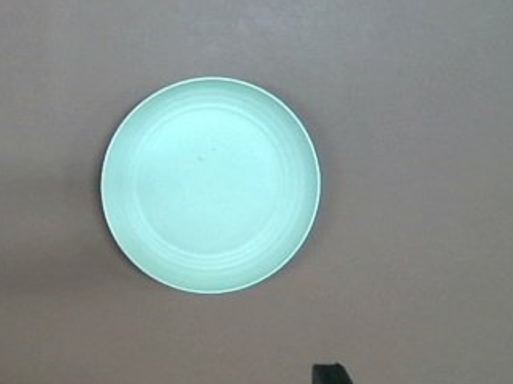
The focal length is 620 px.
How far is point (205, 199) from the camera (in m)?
0.645
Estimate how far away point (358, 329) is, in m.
0.670
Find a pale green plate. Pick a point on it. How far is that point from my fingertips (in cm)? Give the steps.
Where the fingertips would meet: pixel (131, 376), depth ≈ 16.4 cm
Pale green plate: pixel (212, 183), depth ≈ 64.4 cm
Ahead = object depth − fingertip depth = 64.4 − 16.4 = 48.0 cm
Right of the fingertips ≈ 5.2 cm
Down from the fingertips ≈ -2.8 cm
Total distance = √(ahead² + right² + down²) = √(48.0² + 5.2² + (-2.8)²) = 48.4 cm
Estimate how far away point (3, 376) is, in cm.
67.2
